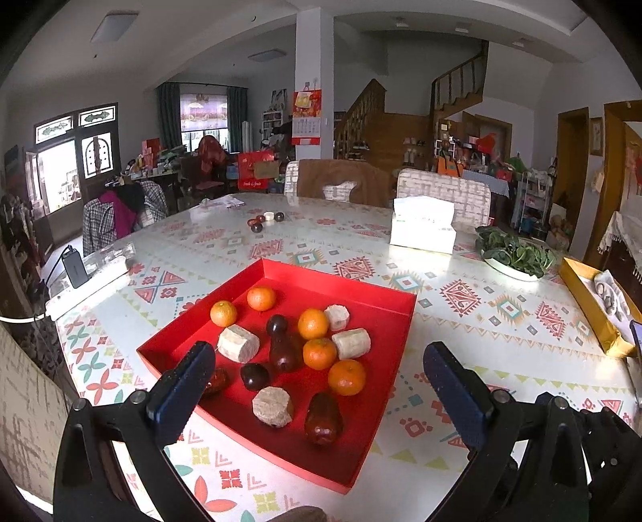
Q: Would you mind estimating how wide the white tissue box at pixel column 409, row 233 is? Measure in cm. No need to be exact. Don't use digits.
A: Six centimetres.
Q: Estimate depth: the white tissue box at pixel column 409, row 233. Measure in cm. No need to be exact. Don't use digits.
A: Forty-eight centimetres.
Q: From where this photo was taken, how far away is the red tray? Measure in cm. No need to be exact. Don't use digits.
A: Thirty-one centimetres.
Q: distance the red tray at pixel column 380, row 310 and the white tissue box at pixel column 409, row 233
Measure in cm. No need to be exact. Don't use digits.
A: Twenty-three centimetres.
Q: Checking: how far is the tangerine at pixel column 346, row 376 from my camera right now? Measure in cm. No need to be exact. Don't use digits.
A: Twenty centimetres.
